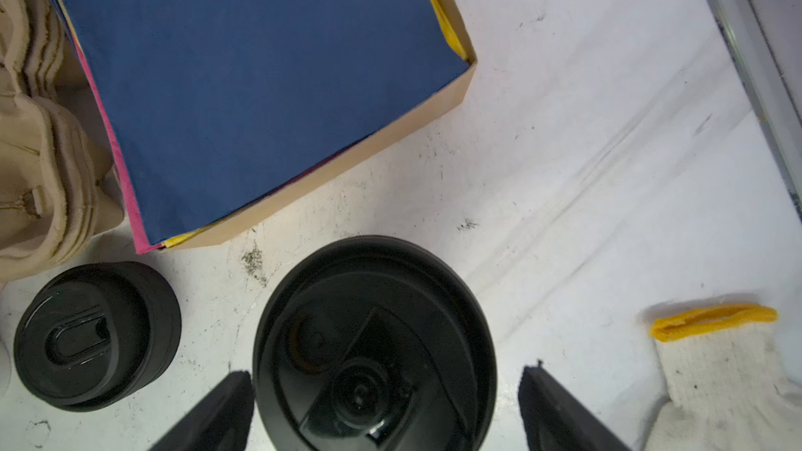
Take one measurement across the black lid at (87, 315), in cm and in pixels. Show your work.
Real size ≈ 8.8 cm
Opposite edges: (65, 271), (126, 395)
Size in pixels = √((126 - 65)² + (395 - 271)²) = 138 px
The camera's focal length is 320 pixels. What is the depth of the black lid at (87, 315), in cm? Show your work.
Distance from the camera = focal length · real size / size in pixels = 320 · 8.8 / 138 = 20.4 cm
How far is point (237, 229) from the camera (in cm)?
22.0
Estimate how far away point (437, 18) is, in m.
0.177
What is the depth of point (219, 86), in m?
0.187
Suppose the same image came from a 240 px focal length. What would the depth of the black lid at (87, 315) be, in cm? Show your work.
Distance from the camera = focal length · real size / size in pixels = 240 · 8.8 / 138 = 15.3 cm
